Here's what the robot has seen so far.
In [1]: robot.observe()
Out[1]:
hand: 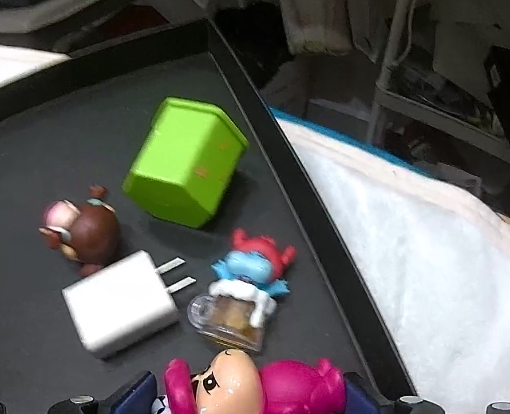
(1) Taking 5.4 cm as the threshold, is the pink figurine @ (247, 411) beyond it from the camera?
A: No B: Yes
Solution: B
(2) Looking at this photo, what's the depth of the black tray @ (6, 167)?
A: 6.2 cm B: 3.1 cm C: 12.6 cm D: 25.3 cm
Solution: D
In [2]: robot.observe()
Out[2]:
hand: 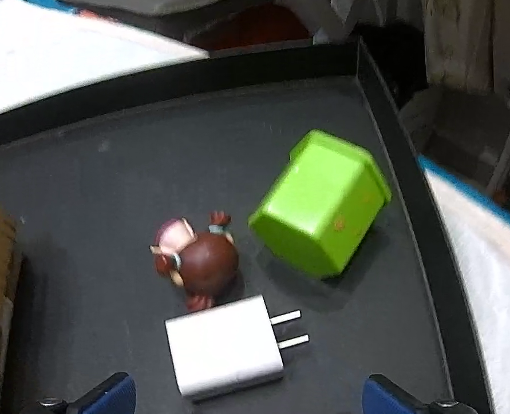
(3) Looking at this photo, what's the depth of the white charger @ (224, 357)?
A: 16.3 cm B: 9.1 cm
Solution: A
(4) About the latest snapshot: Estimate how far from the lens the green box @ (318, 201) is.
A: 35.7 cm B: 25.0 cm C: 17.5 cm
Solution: C
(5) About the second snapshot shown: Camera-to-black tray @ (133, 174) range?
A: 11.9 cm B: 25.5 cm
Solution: B
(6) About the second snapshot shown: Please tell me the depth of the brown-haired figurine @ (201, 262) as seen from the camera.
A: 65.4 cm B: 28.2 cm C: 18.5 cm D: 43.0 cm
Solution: C
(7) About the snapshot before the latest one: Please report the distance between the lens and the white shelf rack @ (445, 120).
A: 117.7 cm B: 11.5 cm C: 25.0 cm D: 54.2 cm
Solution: D
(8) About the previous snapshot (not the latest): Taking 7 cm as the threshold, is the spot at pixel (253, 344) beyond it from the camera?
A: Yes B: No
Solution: A
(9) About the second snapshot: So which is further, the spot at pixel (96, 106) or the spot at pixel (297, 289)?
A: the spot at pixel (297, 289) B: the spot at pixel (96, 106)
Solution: B
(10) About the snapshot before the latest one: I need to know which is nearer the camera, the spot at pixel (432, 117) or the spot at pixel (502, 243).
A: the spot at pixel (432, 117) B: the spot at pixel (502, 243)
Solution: B
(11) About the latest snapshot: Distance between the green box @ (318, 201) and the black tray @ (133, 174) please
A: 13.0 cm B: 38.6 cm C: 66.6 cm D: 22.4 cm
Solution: A
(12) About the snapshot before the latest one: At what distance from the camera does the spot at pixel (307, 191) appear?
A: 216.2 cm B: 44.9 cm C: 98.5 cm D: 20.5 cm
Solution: D
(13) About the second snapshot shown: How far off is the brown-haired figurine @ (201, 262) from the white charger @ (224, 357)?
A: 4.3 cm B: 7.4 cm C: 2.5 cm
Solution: A
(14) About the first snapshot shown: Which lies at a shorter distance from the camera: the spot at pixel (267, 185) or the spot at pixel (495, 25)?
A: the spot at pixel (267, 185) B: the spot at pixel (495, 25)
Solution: A
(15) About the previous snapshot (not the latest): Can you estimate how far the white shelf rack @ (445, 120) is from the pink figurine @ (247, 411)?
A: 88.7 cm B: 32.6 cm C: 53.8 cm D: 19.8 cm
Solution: C
